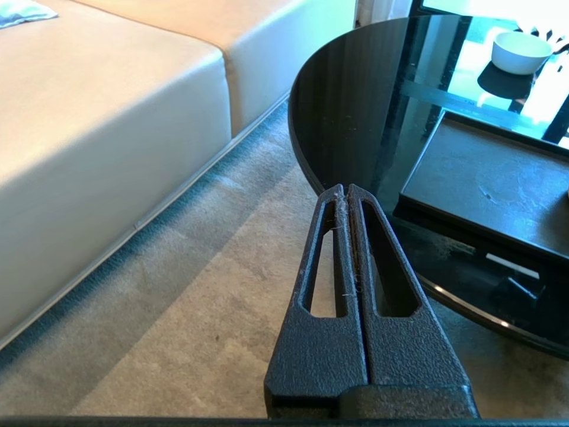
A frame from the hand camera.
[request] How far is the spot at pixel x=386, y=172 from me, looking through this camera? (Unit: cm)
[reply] 57.7 cm, roughly.
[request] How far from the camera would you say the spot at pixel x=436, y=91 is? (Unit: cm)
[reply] Close to 74.2 cm.
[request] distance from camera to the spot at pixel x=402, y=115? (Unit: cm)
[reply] 68.3 cm from the camera.
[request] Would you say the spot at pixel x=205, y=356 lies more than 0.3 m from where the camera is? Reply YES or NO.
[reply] YES
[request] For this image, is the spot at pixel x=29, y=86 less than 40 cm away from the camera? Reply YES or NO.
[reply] NO
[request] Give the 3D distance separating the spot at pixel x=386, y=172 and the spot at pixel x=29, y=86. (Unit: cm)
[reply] About 66.3 cm.
